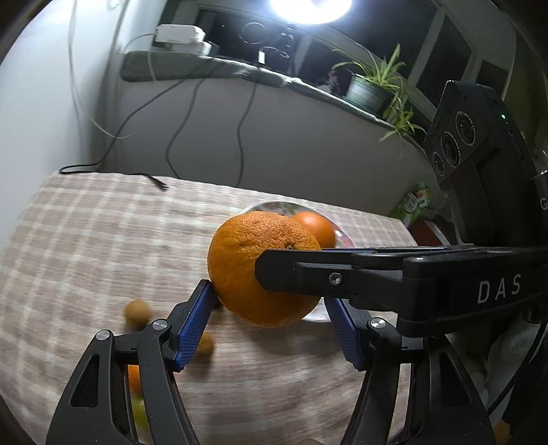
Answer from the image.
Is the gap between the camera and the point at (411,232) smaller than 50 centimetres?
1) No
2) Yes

1) No

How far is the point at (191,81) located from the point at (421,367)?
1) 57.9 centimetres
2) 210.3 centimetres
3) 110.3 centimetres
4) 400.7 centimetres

1) 57.9 centimetres

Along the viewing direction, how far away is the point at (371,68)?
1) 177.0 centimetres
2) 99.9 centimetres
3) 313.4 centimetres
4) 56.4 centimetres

2) 99.9 centimetres

